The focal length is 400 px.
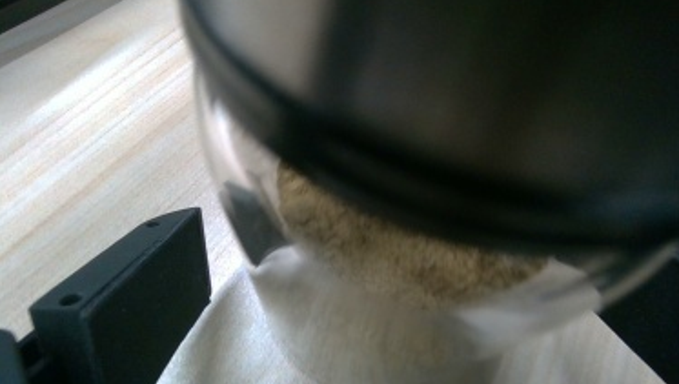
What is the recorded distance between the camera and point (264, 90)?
0.15 meters

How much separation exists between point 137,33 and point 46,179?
76 mm

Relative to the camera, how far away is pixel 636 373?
9.2cm

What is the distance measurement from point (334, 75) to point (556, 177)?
0.09m

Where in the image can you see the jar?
[397, 250]

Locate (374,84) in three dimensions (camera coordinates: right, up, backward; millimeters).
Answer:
(14, 43, -158)

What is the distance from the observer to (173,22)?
0.18 metres

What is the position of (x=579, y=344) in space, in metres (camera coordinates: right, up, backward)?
(0.060, -0.038, -0.095)

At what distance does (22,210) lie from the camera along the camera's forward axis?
0.13 meters

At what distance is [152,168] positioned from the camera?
14.1cm

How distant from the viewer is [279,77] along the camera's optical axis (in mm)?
158

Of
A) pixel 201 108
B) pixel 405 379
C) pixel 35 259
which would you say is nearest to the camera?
pixel 405 379

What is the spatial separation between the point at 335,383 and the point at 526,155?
109 millimetres

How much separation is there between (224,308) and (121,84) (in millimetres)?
112

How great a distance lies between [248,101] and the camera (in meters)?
0.15

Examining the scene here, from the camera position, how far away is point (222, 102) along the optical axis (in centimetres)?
15.5

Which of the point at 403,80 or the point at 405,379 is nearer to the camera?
the point at 405,379
